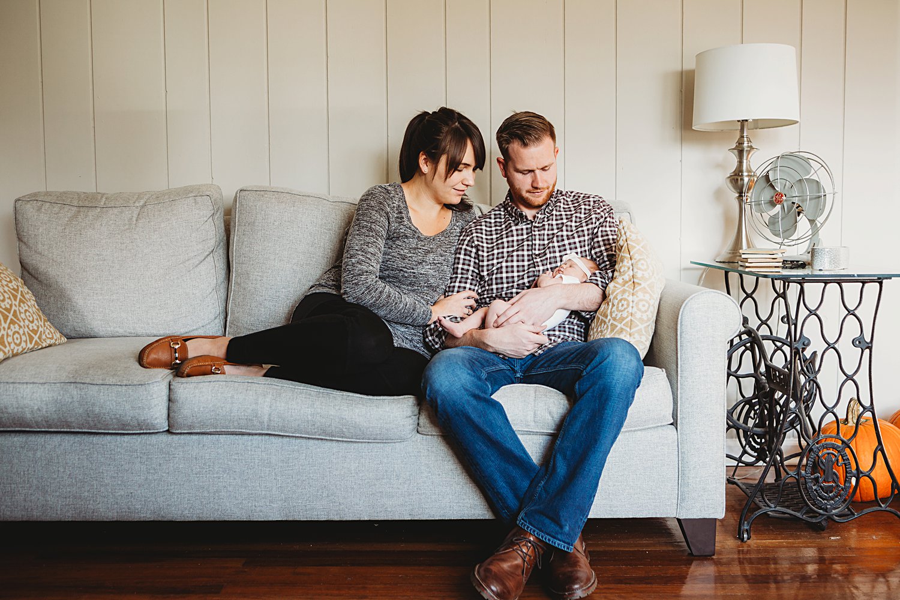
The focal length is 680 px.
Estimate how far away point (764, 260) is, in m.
2.086
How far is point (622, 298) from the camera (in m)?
1.774
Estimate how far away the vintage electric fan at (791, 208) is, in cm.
226.6
